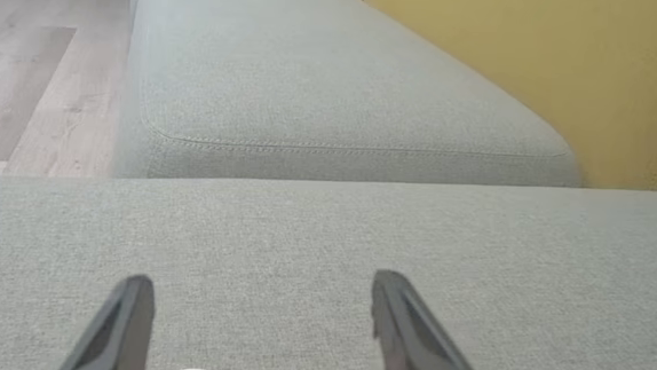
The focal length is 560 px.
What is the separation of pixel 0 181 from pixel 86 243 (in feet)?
0.425

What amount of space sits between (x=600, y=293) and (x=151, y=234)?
0.269 metres

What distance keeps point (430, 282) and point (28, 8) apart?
261.0 centimetres

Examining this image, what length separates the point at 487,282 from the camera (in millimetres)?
334

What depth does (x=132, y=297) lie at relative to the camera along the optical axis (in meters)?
0.090

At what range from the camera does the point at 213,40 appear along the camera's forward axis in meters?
0.825

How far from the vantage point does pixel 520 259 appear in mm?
367

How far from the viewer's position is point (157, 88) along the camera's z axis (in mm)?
668

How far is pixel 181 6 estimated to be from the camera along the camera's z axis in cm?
102.5

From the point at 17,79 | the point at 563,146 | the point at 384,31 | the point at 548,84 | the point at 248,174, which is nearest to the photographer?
the point at 248,174

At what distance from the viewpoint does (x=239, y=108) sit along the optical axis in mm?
627

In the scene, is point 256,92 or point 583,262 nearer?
point 583,262

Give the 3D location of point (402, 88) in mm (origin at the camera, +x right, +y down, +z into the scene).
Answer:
(91, -120, 739)

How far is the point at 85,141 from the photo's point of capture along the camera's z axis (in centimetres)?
129.6

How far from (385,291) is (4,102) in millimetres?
1611

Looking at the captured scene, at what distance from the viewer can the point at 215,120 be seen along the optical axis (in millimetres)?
605

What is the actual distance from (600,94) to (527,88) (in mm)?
147

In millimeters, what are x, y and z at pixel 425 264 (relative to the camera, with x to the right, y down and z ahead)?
(58, 48, 344)

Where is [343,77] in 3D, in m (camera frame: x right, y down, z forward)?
(0.018, -0.134, 0.731)

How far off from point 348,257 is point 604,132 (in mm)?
545

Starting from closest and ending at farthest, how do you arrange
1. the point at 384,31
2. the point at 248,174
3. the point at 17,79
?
the point at 248,174 → the point at 384,31 → the point at 17,79

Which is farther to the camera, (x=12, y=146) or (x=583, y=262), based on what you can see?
(x=12, y=146)
